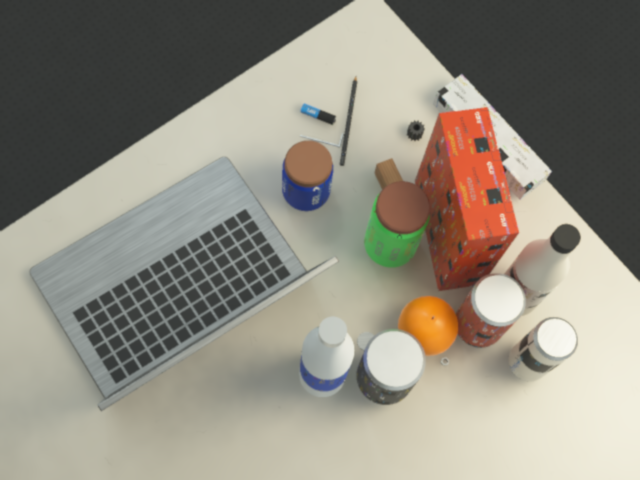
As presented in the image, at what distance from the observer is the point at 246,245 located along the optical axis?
125.4 centimetres

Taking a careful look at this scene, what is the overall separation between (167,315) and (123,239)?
0.398 feet

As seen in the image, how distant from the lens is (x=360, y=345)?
1.227 m

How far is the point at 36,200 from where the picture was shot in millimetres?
2263

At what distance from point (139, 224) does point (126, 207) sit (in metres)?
0.037

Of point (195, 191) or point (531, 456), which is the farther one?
point (195, 191)

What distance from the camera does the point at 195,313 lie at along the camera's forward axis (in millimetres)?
1221

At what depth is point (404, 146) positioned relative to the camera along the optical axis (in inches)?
52.27

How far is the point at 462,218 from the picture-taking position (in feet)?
3.531

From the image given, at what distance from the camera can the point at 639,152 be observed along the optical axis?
93.69 inches

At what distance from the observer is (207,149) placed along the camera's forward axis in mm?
1312

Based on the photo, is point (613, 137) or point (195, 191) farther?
point (613, 137)

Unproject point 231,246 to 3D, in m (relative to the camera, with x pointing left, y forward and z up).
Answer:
(0.117, 1.254, -0.009)

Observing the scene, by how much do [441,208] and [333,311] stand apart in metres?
0.201

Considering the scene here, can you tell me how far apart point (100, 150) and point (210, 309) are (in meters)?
1.200

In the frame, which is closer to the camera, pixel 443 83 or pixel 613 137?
pixel 443 83

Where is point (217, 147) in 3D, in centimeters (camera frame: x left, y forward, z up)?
(14.3, 131.4, 12.9)
